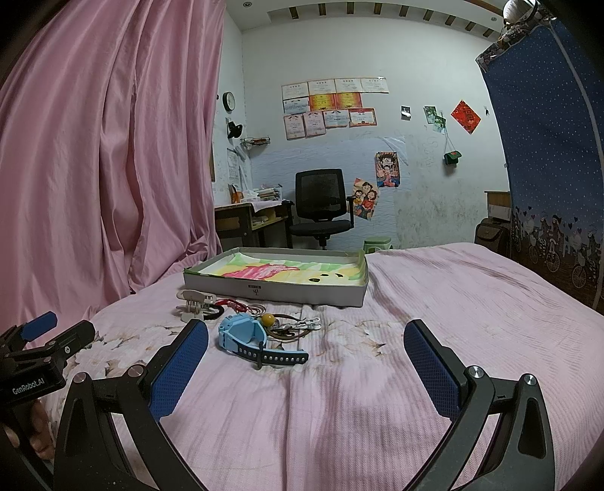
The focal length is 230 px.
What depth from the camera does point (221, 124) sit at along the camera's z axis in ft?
5.458

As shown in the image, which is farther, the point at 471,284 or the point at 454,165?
the point at 454,165

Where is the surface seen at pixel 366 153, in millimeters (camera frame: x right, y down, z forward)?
(629, -1014, 2122)

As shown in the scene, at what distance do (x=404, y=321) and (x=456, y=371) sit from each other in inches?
9.28

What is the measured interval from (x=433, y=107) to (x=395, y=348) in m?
2.709

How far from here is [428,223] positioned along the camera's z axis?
2175mm

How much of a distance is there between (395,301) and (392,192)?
2095 millimetres

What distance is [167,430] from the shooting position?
0.117m

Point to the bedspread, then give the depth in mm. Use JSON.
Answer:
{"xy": [434, 302], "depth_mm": 321}

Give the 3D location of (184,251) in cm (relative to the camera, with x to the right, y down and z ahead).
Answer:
(-57.8, -1.4, 101.7)

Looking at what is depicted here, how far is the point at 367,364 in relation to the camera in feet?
0.645

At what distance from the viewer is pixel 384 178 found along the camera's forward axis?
2.152 metres

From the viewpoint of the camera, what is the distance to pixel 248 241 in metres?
1.250

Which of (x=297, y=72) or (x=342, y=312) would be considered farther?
(x=297, y=72)

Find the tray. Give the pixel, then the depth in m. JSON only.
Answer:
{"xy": [272, 289], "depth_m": 0.377}

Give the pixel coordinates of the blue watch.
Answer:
[247, 340]

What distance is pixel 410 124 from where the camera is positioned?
6.458 ft

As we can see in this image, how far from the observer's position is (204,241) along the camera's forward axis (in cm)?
115.5

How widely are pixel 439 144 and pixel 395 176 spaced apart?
66.8 centimetres

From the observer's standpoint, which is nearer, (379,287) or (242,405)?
(242,405)
